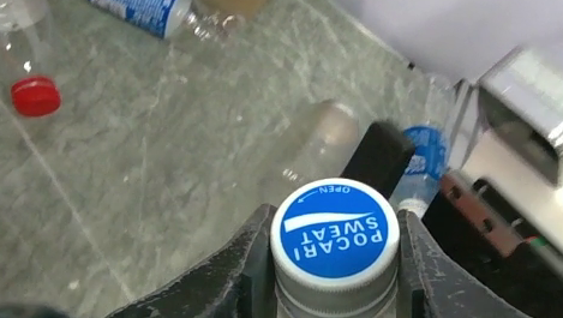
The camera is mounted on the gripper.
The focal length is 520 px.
<question>Find the depth of the spot at x=507, y=101. I need it in centimetres. Just the number.</question>
<answer>17.6</answer>
<question>Is the spot at x=418, y=73 or the spot at x=173, y=229 the nearer one?</question>
<answer>spot at x=173, y=229</answer>
<question>how far the spot at x=173, y=229 from the spot at x=299, y=274
I need it in centimetres. Just the number.</question>
<answer>38.1</answer>
<question>Please tell me the depth of the spot at x=163, y=58 as seen from the camera. I need it in centimetres. Just the number.</question>
<answer>55.0</answer>
<question>Compute the depth of the spot at x=540, y=78 in camera coordinates. I need it in centimetres. Just the number.</question>
<answer>17.4</answer>
